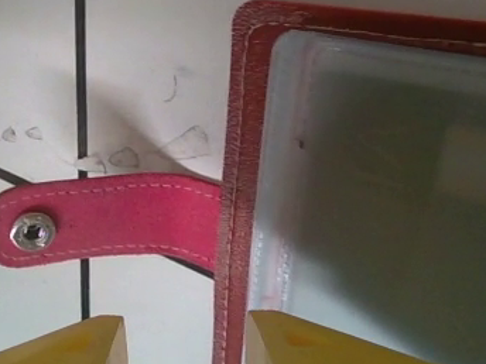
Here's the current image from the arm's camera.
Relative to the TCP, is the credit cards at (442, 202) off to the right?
yes

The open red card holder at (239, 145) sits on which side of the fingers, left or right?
Confirmed: right.

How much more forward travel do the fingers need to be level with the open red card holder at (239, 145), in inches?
It's 1.3 inches.

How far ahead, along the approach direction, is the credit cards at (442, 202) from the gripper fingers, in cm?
0.6 centimeters ahead.

